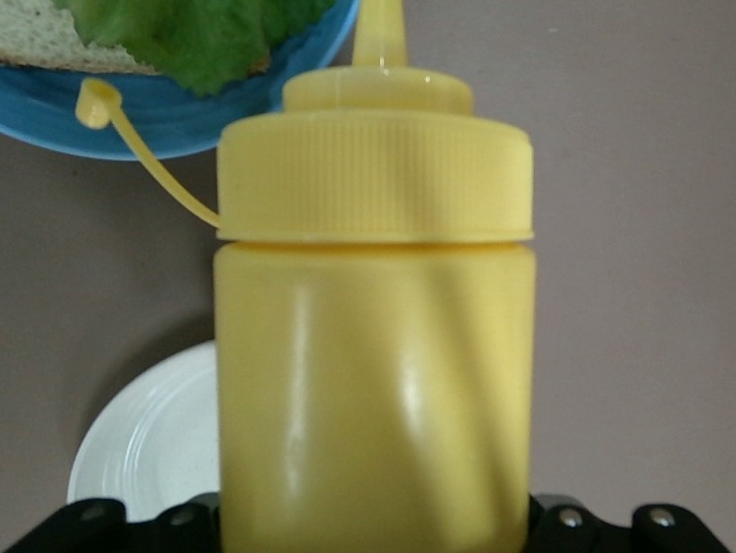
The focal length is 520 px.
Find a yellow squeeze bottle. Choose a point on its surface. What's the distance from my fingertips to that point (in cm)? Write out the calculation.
Where the fingertips would meet: at (400, 462), depth: about 16.4 cm
Yellow squeeze bottle: at (375, 273), depth: about 7.7 cm
Forward = object depth - fingertip depth = 7.7 - 16.4 = -8.7 cm
Right of the fingertips: about 0.2 cm
Down from the fingertips: about -6.0 cm
Straight-line distance = sqrt(forward^2 + right^2 + down^2) = sqrt((-8.7)^2 + 0.2^2 + (-6.0)^2) = 10.6 cm
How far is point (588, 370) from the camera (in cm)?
30.6
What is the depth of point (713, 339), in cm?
31.8
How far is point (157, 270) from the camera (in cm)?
24.3
